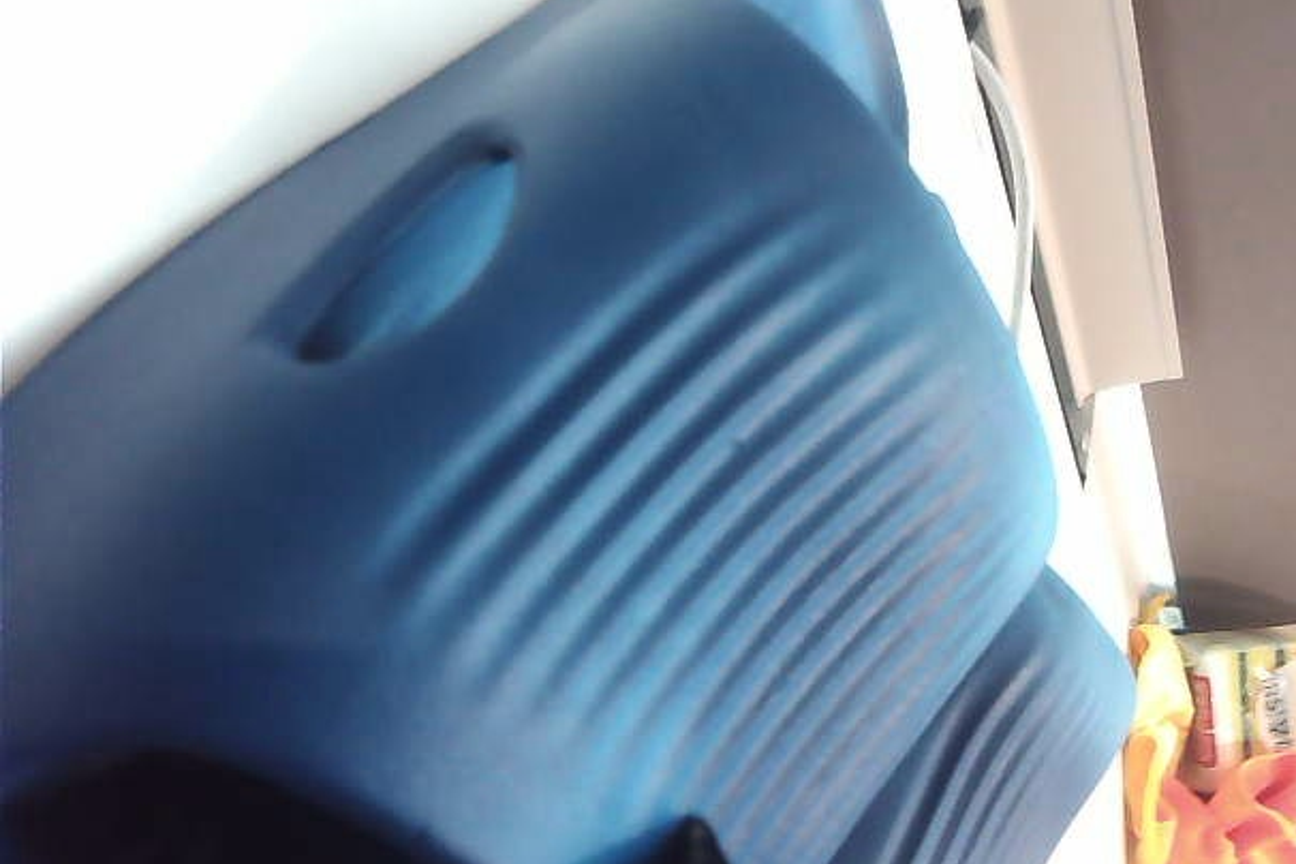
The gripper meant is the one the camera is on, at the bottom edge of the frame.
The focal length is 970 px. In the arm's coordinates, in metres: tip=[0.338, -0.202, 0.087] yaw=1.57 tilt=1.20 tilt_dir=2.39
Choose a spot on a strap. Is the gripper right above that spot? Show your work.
Strap: pixel (706, 441)
Going straight down, the gripper lands at: (595, 852)
Gap right in the picture ≈ 0.001 m
Gap up in the picture ≈ 0.041 m
Picture right, in the arm's axes = (cos(yaw), sin(yaw)) = (cos(1.57), sin(1.57)) = (0.001, 1.000)
Picture up, in the arm's axes = (-sin(yaw), cos(yaw)) = (-1.000, 0.001)
Move = gap right × picture right + gap up × picture up = 0.001 × (0.001, 1.000) + 0.041 × (-1.000, 0.001) = (-0.041, 0.001) m
Target = tip + move = (0.338, -0.202) + (-0.041, 0.001) = (0.297, -0.201) m
Length of the move = √((-0.041)² + 0.001²) = 0.041 m
Lined up (within 0.02 m)? 0.041 ≥ 0.02, so no
